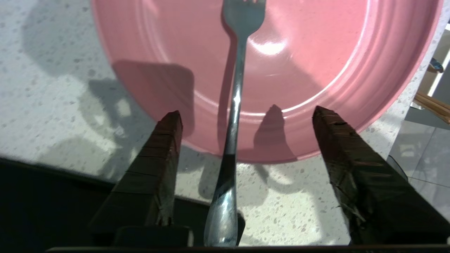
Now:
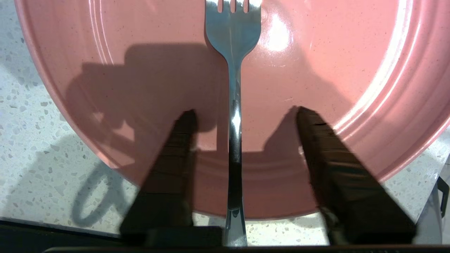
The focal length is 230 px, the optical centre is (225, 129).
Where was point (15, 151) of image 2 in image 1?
[45, 100]
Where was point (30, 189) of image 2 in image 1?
[52, 135]
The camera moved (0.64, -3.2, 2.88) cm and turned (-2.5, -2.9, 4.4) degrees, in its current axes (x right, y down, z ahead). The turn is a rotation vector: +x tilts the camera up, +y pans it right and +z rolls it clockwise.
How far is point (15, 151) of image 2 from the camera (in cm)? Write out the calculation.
In image 1: (45, 100)
Lens distortion: small
Without the rotation = (45, 100) rotated by (2.5, 2.9, -4.4) degrees = (60, 104)
Parallax in y = 104 - 151 = -47 px
Pixels from centre = 104 - 129 = -25 px
Depth = (focal length × move down - pixels from centre × move ahead) / parallax = (230 × (-3.2) - (-25) × 2.88) / (-47) = (-736 - (-72)) / (-47) = -664 / (-47) = 14.1 cm
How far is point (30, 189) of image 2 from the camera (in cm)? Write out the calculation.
In image 1: (52, 135)
Lens distortion: small
Without the rotation = (52, 135) rotated by (2.5, 2.9, -4.4) degrees = (70, 137)
Parallax in y = 137 - 189 = -52 px
Pixels from centre = 137 - 129 = 8 px
Depth = (focal length × move down - pixels from centre × move ahead) / parallax = (230 × (-3.2) - 8 × 2.88) / (-52) = (-736 - 23.04) / (-52) = -759.04 / (-52) = 14.6 cm
